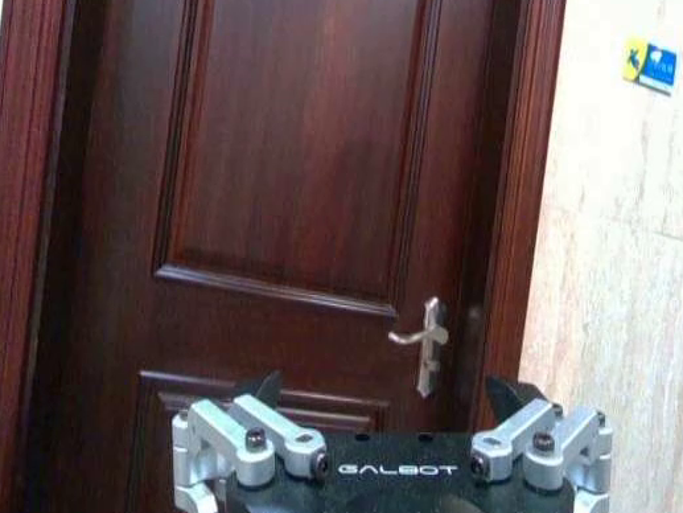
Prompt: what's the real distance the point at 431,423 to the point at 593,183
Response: 46.0cm

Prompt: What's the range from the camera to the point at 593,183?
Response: 78.9cm

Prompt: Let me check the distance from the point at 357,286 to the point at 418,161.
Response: 21.4cm

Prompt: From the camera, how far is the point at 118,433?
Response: 76.5cm

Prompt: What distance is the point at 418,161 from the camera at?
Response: 83.3cm

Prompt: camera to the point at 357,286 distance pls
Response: 82.5cm

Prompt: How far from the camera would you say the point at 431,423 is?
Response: 84.9cm

